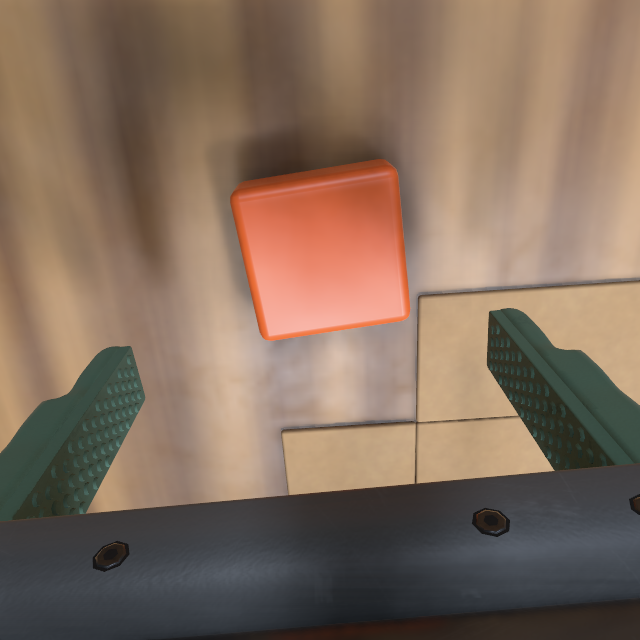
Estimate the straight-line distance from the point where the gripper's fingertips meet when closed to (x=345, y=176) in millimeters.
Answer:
58

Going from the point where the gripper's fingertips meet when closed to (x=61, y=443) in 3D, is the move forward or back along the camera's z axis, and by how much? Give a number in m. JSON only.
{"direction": "back", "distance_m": 0.048}

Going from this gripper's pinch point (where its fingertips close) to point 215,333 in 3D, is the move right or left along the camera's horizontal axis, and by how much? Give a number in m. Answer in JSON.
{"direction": "left", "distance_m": 0.040}

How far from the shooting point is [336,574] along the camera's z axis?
0.205 feet

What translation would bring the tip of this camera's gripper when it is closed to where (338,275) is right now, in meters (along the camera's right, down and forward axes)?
(0.009, -0.027, 0.014)

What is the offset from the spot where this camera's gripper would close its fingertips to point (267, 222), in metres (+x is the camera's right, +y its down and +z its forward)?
(-0.015, -0.043, 0.006)

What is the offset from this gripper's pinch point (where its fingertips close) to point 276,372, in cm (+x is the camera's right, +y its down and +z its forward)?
(-1.6, 1.1, 5.4)

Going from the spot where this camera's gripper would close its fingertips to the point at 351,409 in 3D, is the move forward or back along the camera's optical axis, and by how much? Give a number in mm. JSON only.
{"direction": "forward", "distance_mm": 62}

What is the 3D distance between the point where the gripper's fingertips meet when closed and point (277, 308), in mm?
27

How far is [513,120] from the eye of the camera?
0.586 ft

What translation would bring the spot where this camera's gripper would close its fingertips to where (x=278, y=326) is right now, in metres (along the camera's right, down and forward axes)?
(-0.012, -0.009, 0.021)

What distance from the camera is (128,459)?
0.768ft

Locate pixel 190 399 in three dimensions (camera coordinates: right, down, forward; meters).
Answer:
(-0.056, 0.034, 0.222)

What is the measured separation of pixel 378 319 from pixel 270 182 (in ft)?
0.198

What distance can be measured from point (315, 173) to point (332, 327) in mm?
54

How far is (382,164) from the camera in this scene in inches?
6.55

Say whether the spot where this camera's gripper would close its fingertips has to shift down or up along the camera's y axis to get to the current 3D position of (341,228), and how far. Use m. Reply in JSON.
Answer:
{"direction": "up", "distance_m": 0.042}

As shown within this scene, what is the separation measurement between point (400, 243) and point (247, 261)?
0.052m

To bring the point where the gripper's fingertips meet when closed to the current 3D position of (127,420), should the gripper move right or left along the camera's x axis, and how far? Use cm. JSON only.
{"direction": "left", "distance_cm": 5.4}

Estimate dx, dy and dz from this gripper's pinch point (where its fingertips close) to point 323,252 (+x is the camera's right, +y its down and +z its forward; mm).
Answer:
(4, -34, 10)
